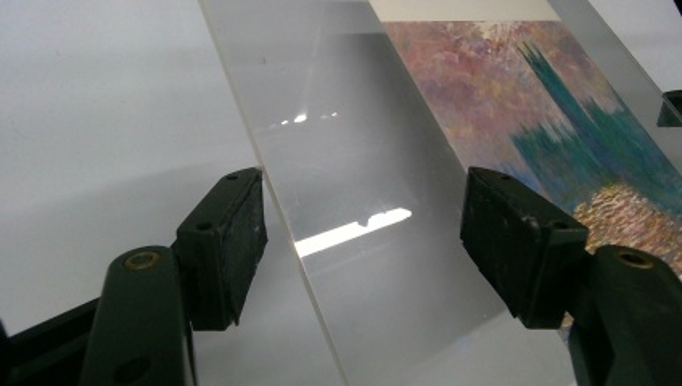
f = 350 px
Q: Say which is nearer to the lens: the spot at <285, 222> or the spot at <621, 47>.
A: spot at <285, 222>
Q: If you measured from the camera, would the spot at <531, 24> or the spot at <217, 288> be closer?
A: spot at <217, 288>
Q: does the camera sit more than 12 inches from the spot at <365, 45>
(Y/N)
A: N
